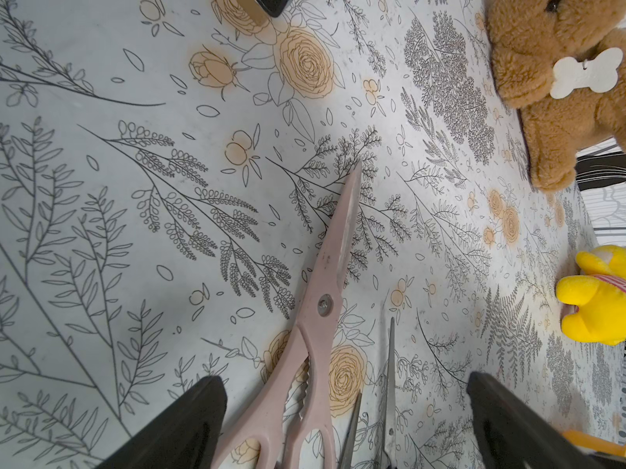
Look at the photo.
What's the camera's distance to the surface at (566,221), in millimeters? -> 382 millimeters
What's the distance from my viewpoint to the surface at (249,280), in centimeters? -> 13.8 centimeters
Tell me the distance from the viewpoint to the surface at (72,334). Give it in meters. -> 0.106 meters
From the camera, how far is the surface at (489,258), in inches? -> 10.1 inches
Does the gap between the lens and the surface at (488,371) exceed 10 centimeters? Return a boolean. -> true
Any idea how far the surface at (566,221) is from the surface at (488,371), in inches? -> 12.1 inches
